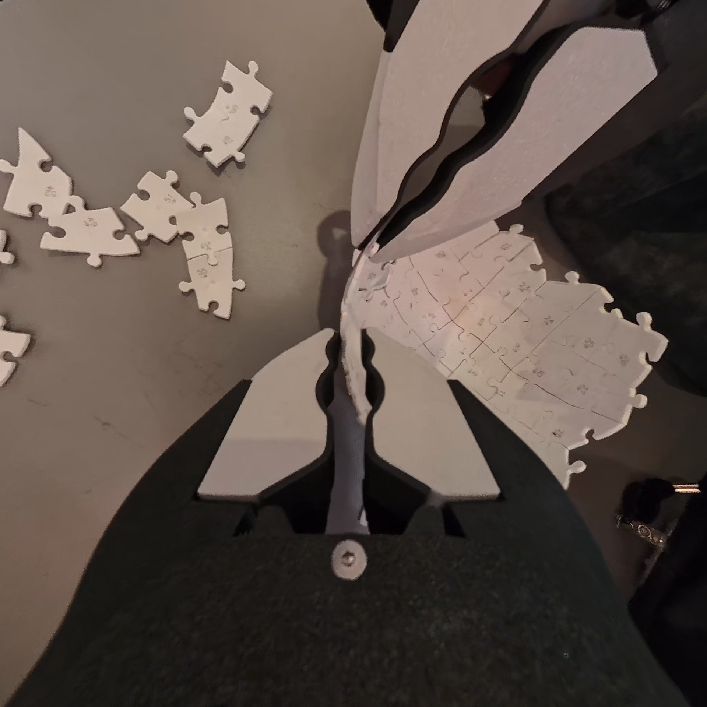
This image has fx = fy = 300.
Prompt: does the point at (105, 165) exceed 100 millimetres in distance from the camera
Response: yep

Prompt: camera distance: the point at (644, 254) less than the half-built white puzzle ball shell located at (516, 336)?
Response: nope

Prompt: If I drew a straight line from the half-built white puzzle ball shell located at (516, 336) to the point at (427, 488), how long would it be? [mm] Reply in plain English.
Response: As the crow flies, the half-built white puzzle ball shell located at (516, 336) to the point at (427, 488) is 152 millimetres.

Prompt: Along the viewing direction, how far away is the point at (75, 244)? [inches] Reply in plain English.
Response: Seen from the camera, the point at (75, 244) lies at a depth of 6.0 inches.

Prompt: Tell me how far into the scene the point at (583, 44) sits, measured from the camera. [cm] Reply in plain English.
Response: The range from the camera to the point at (583, 44) is 7.7 centimetres.

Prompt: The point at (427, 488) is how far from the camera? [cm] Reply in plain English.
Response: From the viewpoint of this photo, the point at (427, 488) is 6.4 centimetres away.

